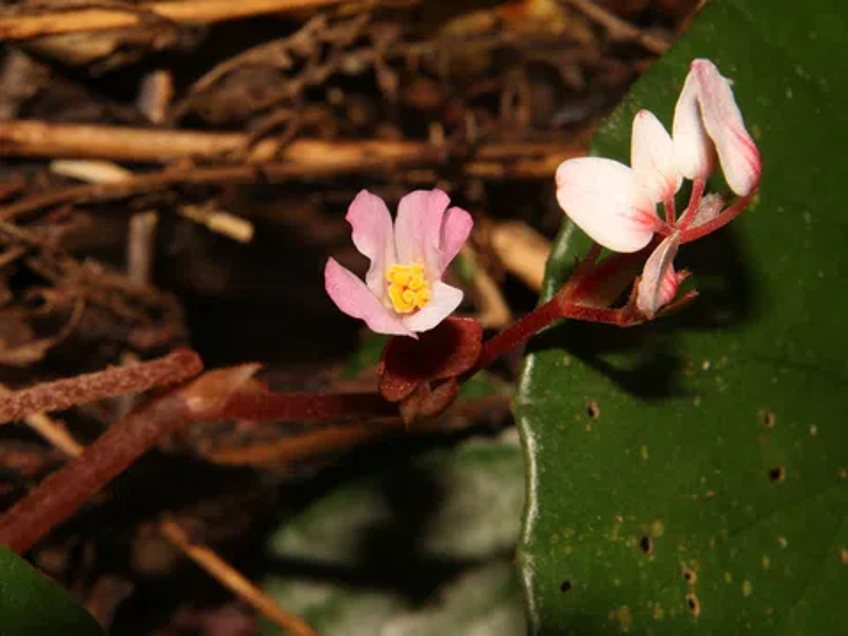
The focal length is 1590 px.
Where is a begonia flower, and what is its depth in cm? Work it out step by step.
Position in the image: (663, 168)
Endpoints: (580, 227), (741, 113)
Size in the image = √((741 - 580)² + (227 - 113)²) = 197 px
Actual size ≈ 1.9 cm
Distance = focal length · actual size / size in the image = 1590 · 1.9 / 197 = 15.3 cm
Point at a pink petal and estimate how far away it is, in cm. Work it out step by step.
Position in the image: (726, 129)
Endpoints: (702, 60), (749, 193)
Size in the image = √((749 - 702)² + (193 - 60)²) = 141 px
Actual size ≈ 1.3 cm
Distance = focal length · actual size / size in the image = 1590 · 1.3 / 141 = 14.7 cm
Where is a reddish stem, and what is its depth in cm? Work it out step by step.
Position in the image: (304, 407)
Endpoints: (221, 408), (396, 407)
Size in the image = √((396 - 221)² + (408 - 407)²) = 175 px
Actual size ≈ 2.0 cm
Distance = focal length · actual size / size in the image = 1590 · 2.0 / 175 = 18.2 cm
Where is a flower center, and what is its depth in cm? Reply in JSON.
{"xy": [407, 287], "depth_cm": 16.6}
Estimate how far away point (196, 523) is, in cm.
23.7
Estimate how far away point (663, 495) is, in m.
0.176
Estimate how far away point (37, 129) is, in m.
0.227
